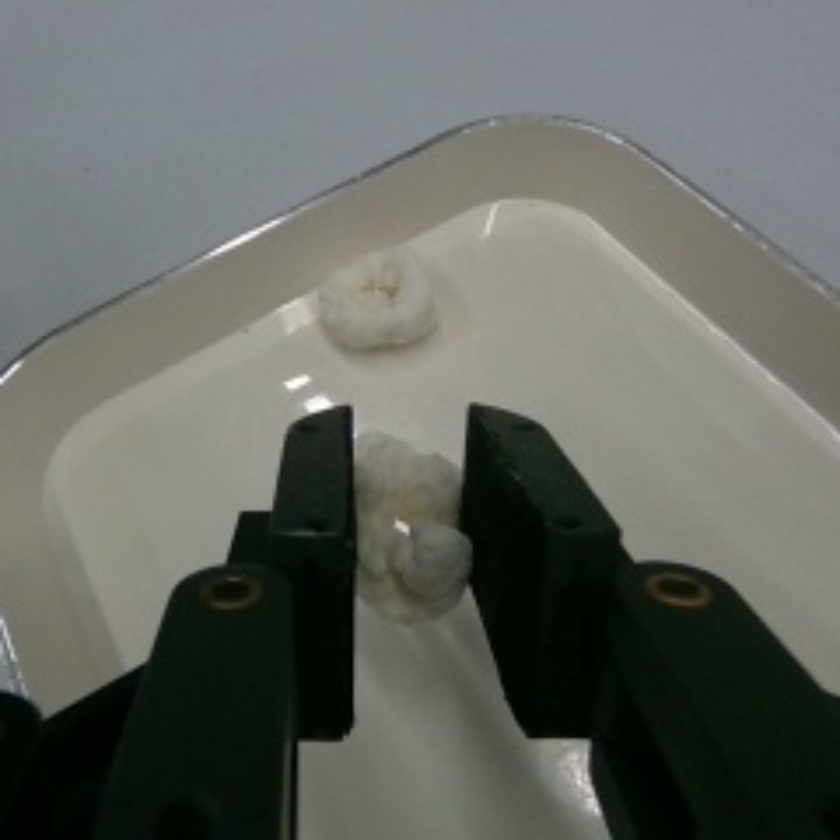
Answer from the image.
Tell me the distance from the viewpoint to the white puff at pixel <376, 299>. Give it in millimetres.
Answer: 154 mm.
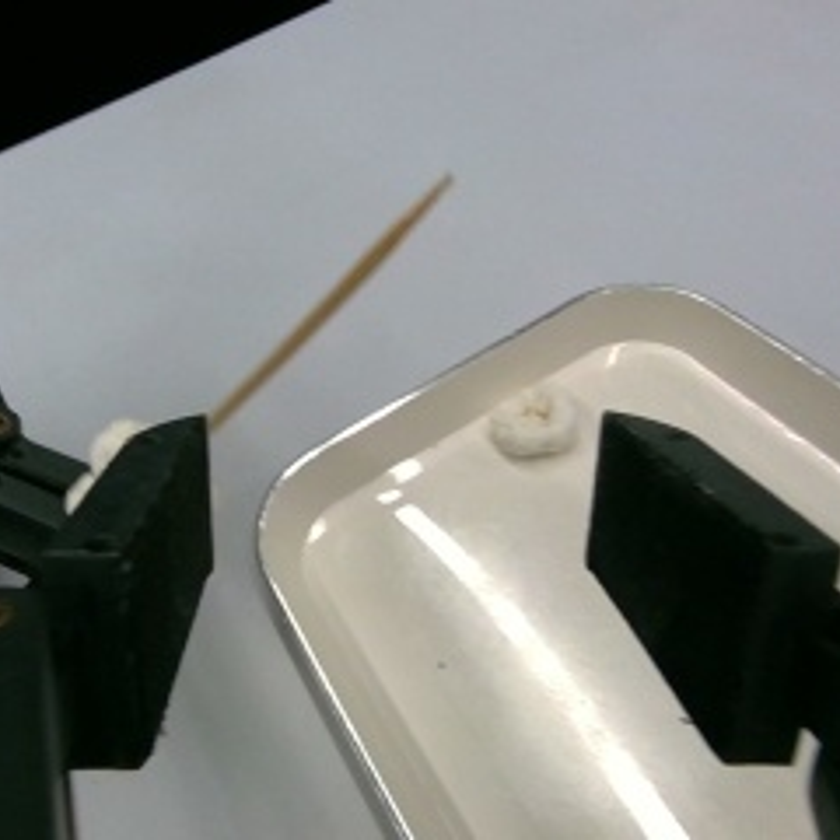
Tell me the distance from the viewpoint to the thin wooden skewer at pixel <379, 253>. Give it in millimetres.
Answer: 303 mm.
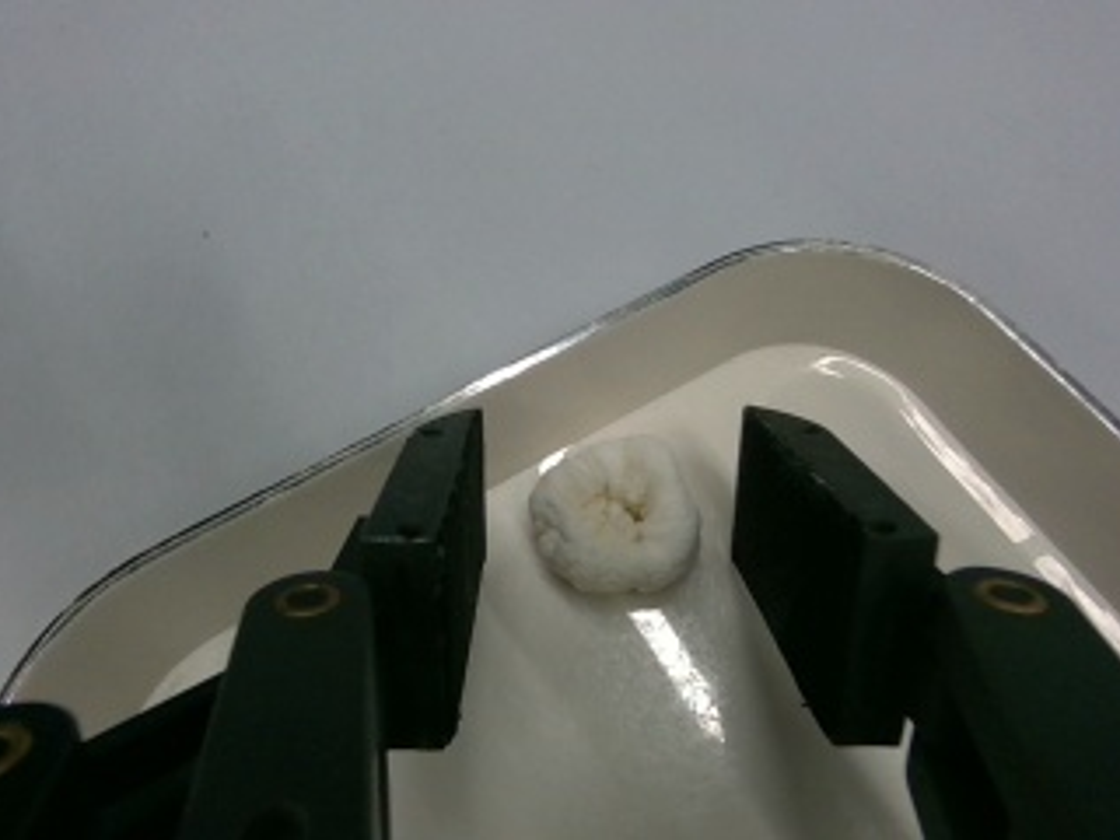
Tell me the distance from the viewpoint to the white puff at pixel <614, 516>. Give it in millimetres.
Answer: 107 mm.
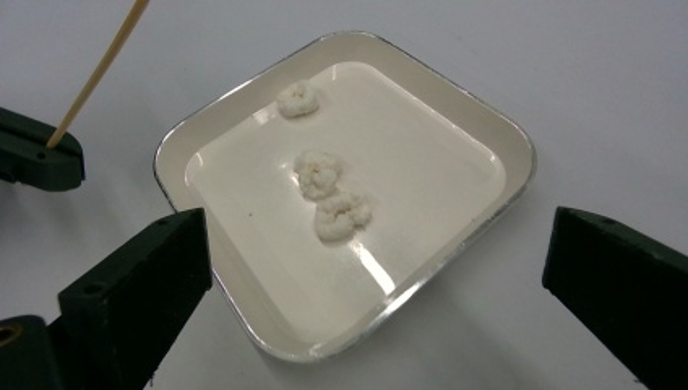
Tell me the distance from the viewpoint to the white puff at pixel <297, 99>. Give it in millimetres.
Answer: 204 mm.
